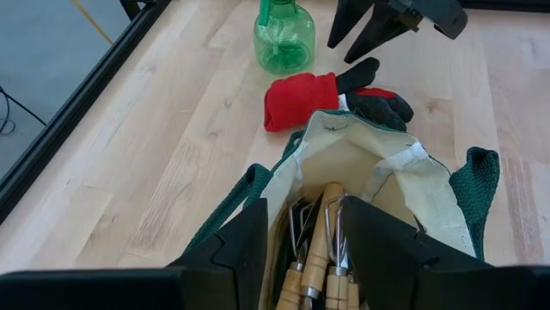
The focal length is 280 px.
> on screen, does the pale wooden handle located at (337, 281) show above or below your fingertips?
below
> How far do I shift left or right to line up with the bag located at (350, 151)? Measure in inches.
right 1.6in
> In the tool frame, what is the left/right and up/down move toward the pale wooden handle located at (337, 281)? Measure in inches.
right 1.4in, down 4.0in
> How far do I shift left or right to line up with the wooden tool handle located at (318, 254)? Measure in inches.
right 0.8in
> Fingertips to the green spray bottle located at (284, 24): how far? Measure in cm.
around 31.8cm
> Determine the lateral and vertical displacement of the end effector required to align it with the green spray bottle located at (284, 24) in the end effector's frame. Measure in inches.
left 0.1in, up 3.7in
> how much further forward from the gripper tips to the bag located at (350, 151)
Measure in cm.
around 9.1cm
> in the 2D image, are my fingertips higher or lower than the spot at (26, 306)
higher
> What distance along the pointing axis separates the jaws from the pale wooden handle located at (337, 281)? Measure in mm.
around 67mm
